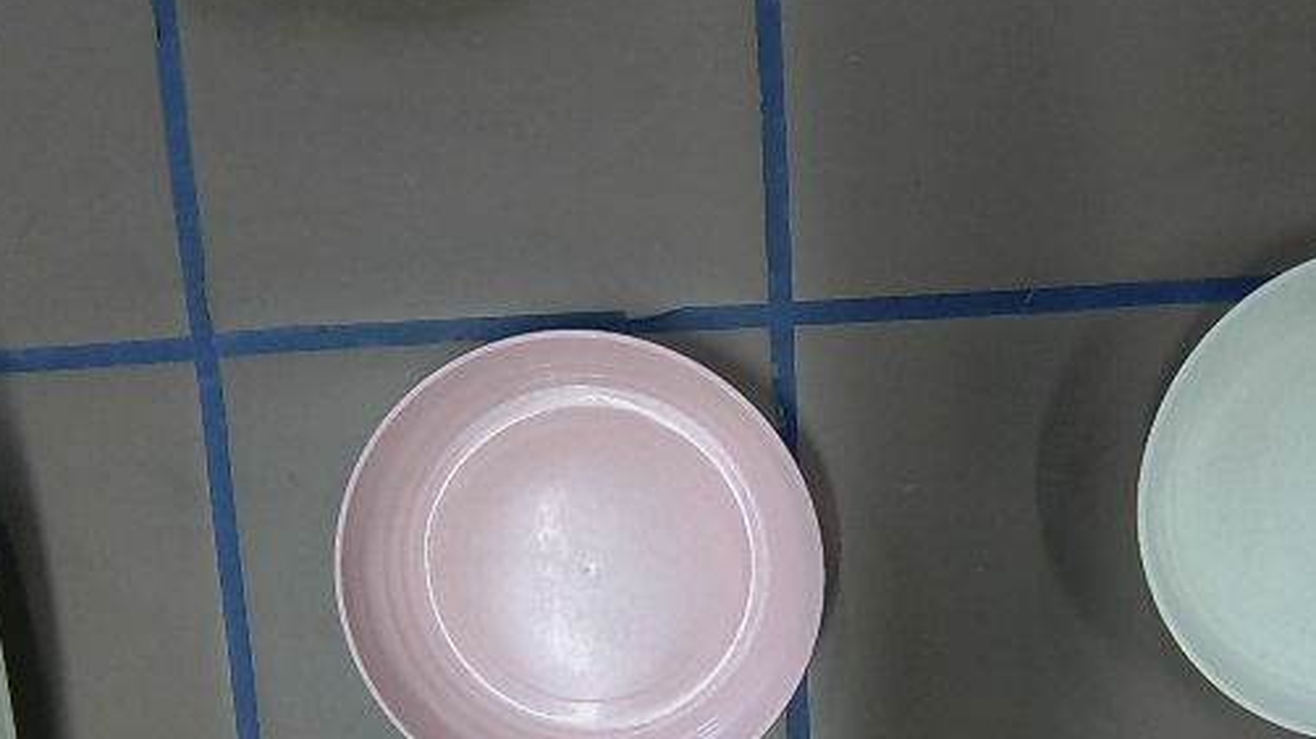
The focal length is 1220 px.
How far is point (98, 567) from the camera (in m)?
0.530
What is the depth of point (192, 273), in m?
0.510
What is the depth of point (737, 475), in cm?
51.2
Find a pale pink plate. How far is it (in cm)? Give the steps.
Pixel: (578, 541)
Endpoints: (336, 572), (821, 572)
Size in the image = 821 - 336 = 485 px
Actual size: about 20.5 cm
Depth = focal length * actual size / size in the image = 1220 * 20.5 / 485 = 51.6 cm
